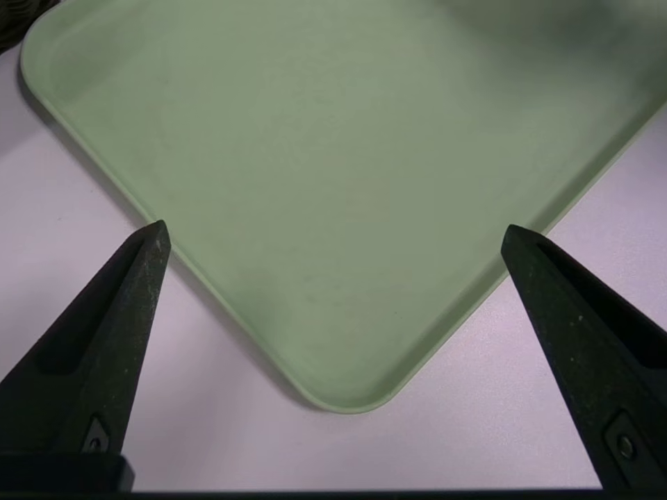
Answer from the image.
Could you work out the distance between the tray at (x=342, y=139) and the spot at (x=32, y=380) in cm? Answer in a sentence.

The direct distance between the tray at (x=342, y=139) and the spot at (x=32, y=380) works out to 21.5 centimetres.

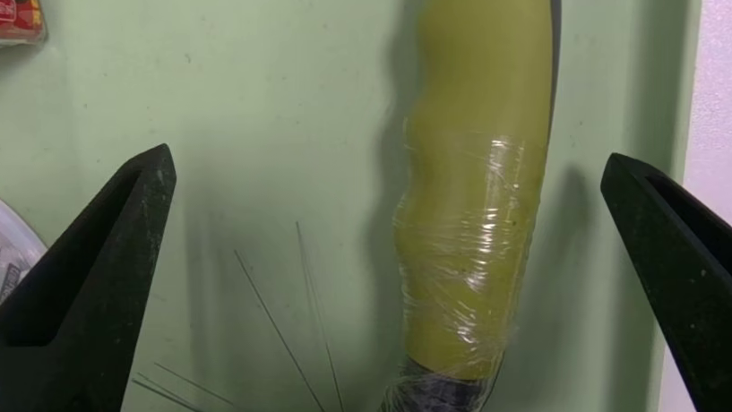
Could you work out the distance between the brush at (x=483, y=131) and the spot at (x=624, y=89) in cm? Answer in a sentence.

The direct distance between the brush at (x=483, y=131) and the spot at (x=624, y=89) works out to 4.7 centimetres.

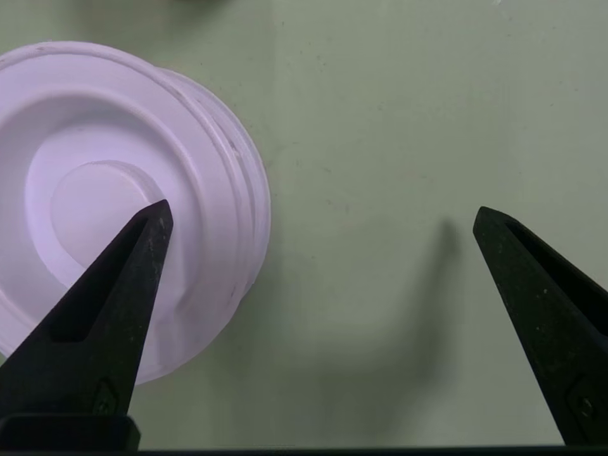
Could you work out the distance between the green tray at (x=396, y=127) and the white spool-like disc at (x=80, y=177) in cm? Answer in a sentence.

The direct distance between the green tray at (x=396, y=127) and the white spool-like disc at (x=80, y=177) works out to 10.7 centimetres.

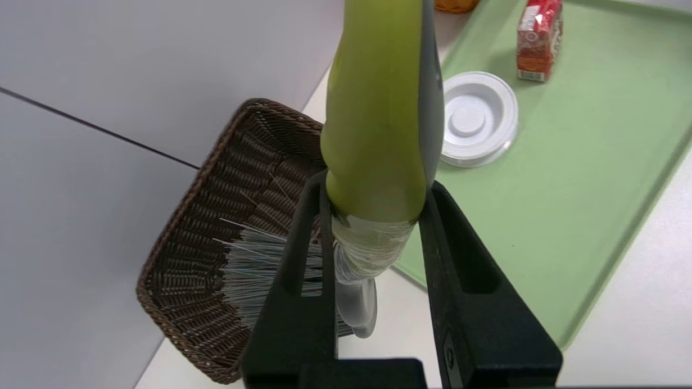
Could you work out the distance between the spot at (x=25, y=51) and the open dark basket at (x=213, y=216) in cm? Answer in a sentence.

The direct distance between the spot at (x=25, y=51) and the open dark basket at (x=213, y=216) works out to 25.5 centimetres.

